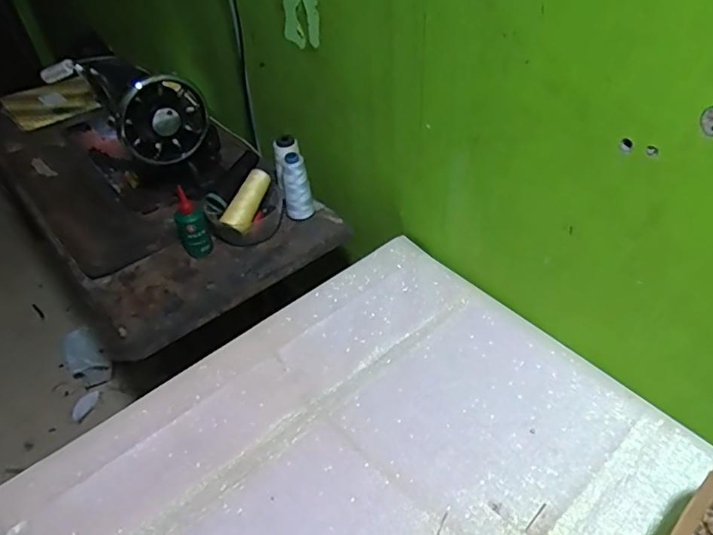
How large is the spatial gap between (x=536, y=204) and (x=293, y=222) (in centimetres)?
42.5

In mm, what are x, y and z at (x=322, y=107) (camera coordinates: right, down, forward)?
(-52, -250, 840)

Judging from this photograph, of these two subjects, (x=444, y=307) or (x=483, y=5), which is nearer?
(x=483, y=5)

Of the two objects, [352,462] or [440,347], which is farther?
[440,347]

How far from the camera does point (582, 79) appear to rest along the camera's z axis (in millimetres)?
484

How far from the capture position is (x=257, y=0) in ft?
2.687

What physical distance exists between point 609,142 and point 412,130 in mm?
276

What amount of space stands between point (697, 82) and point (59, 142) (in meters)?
1.055

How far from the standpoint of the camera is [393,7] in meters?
0.615

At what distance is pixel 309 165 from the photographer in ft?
2.972

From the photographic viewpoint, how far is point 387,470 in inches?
22.77

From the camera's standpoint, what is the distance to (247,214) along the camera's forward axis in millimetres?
832

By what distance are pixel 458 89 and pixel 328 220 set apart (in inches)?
13.59

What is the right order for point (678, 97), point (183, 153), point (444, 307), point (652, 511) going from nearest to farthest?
point (678, 97) < point (652, 511) < point (444, 307) < point (183, 153)

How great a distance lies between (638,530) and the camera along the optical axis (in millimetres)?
511

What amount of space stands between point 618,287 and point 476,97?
262 mm

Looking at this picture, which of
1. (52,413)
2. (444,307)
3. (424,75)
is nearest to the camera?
(424,75)

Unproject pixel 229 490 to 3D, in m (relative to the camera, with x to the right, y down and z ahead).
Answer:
(-0.135, 0.239, 0.579)

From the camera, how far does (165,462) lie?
0.601 m

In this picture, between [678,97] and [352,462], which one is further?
[352,462]

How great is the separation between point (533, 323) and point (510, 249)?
118mm

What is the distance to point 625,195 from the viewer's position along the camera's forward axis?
0.509 meters

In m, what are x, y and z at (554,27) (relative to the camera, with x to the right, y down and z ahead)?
(0.181, -0.219, 0.481)
